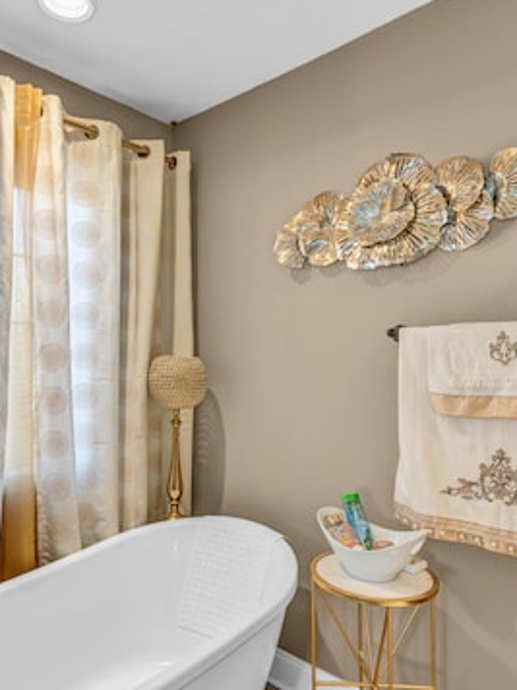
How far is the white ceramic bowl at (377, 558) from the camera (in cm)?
132.2
